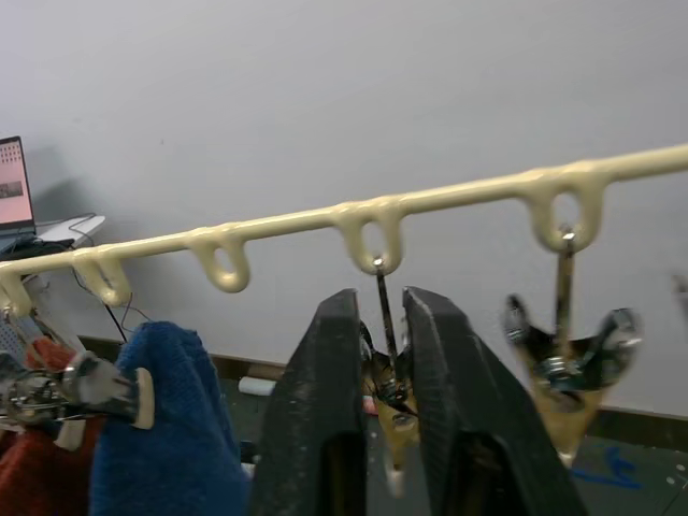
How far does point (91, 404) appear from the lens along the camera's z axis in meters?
0.144

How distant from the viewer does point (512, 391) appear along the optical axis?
0.068 metres

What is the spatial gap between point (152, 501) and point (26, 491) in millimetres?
40

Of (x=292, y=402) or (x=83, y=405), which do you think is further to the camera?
(x=83, y=405)

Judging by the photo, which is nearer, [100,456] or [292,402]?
[292,402]

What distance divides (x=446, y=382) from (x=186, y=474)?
136mm

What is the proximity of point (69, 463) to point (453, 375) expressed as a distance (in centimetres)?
14.9

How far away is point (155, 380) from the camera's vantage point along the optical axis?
0.165 metres

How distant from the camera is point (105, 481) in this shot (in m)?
0.142

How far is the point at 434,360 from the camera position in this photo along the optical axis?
0.073m

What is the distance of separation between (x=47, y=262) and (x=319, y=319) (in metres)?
0.136

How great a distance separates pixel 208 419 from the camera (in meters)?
0.174

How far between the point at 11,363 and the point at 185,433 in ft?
0.221

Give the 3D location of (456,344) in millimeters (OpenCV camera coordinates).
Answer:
(20, 16, 75)

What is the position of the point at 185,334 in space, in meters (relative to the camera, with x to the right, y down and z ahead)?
(-0.069, 0.035, 0.182)

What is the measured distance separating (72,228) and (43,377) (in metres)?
0.977

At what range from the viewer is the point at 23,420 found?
13.9cm

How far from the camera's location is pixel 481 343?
7.7 cm

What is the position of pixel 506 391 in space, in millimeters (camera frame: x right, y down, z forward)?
(26, 22, 67)

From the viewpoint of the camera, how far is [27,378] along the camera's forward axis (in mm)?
145
